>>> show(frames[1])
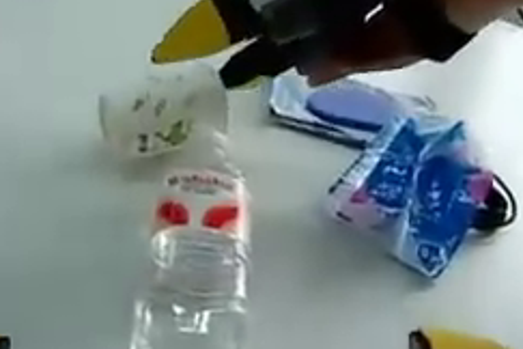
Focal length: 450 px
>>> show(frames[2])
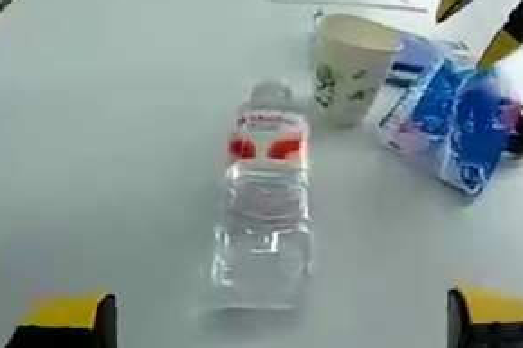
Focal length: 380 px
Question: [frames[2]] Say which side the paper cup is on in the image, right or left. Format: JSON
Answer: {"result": "right"}

